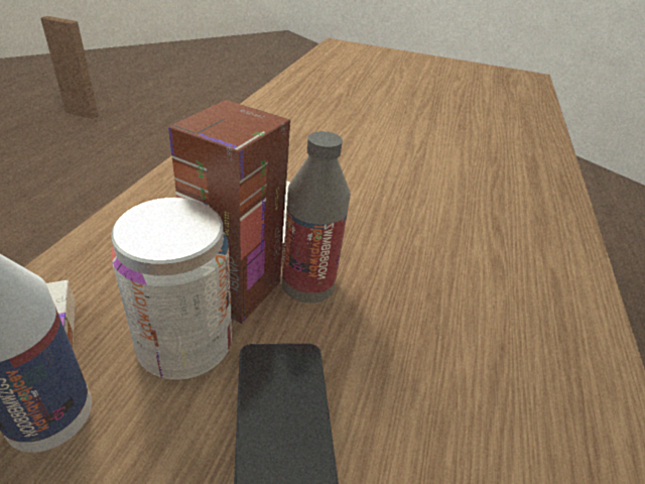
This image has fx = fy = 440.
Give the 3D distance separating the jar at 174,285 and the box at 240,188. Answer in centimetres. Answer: Roughly 8.8 cm
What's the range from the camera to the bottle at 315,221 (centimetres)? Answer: Roughly 39.5 cm
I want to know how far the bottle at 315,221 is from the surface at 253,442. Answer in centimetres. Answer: Roughly 18.9 cm
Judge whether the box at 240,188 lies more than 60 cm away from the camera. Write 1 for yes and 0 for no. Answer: 0
